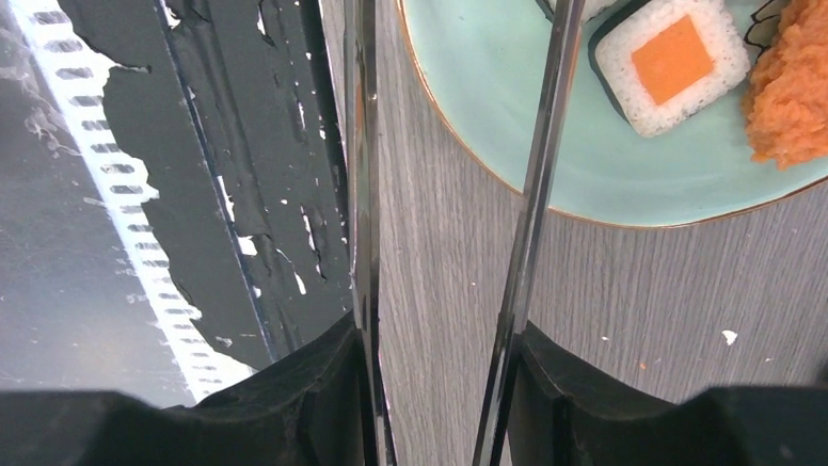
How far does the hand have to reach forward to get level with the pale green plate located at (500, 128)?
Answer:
7.5 centimetres.
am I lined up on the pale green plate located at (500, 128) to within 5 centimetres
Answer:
Yes.
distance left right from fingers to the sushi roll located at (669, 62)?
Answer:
7.7 centimetres right.
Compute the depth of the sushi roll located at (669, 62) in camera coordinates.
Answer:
15.1 centimetres.
